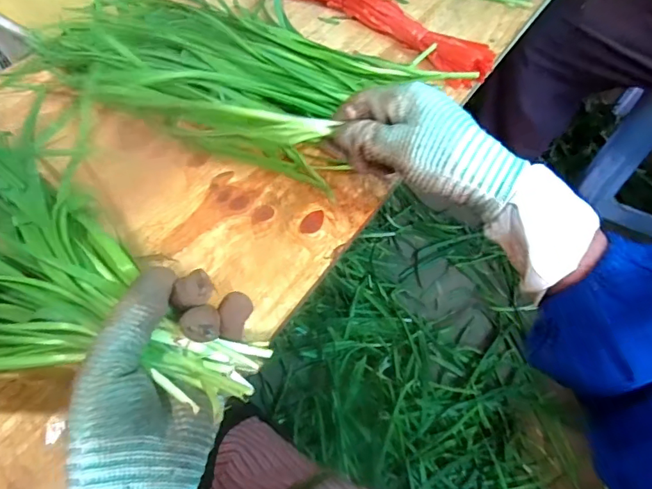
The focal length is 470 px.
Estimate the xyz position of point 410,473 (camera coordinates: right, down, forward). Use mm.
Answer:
(141, 376, 815)

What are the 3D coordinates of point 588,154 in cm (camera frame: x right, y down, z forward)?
(65.4, -22.8, 113.2)

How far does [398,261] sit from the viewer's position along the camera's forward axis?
1124mm

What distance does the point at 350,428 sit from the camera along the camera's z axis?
0.875 m

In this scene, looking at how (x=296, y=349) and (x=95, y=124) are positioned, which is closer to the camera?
(x=95, y=124)

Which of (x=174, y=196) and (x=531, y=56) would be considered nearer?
(x=174, y=196)

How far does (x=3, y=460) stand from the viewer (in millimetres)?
302

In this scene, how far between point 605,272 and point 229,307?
0.731ft

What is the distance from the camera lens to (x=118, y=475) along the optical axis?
0.226 metres

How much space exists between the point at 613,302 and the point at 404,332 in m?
0.751

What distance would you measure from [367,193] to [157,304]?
219mm

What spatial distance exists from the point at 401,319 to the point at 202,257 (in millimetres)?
709

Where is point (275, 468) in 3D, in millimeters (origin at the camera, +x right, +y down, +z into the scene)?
(-52, 228, 508)

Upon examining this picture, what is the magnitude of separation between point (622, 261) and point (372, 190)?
0.681ft

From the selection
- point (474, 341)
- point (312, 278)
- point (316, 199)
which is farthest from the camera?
point (474, 341)

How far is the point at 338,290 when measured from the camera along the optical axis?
41.44 inches

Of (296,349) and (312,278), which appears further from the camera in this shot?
(296,349)

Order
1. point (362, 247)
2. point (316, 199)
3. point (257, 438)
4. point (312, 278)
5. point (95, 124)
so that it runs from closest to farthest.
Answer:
point (312, 278) → point (316, 199) → point (95, 124) → point (257, 438) → point (362, 247)

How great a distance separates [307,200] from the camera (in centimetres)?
41.5

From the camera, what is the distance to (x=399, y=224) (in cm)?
118.6

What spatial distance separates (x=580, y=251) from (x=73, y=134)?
45.6cm

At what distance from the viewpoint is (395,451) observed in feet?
2.724

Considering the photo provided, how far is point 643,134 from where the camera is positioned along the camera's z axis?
0.937 m
